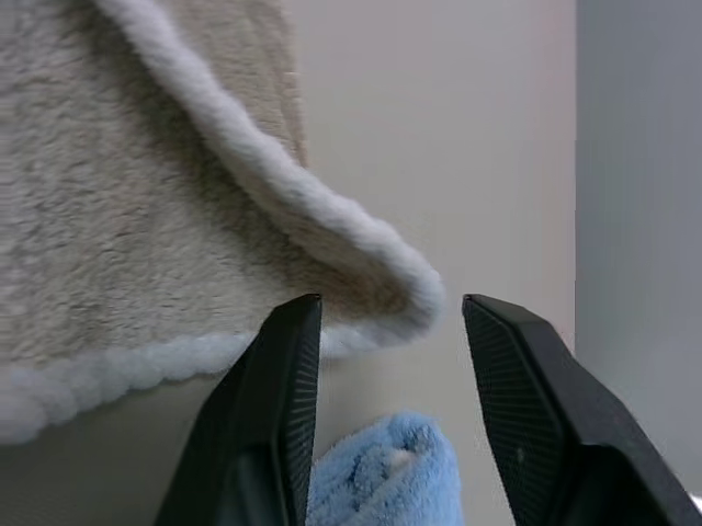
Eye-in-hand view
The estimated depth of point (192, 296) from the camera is 0.090 metres.
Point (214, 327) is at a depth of 0.094 metres.
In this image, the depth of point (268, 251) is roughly 0.098 metres.
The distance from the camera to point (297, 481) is 0.065 metres.
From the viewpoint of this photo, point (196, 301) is 0.091 metres away.
